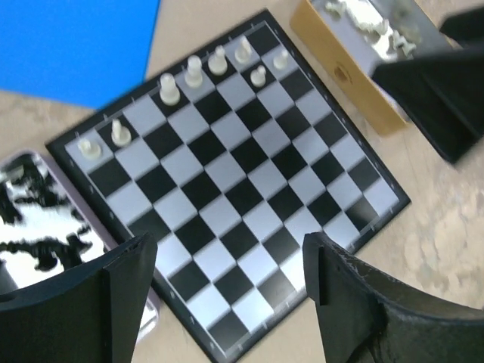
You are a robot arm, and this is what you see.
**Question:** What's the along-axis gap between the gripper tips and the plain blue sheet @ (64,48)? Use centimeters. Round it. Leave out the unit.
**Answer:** 25

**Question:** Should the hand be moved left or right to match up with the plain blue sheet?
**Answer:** left

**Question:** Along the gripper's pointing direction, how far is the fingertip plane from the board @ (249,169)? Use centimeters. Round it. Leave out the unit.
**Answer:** 16

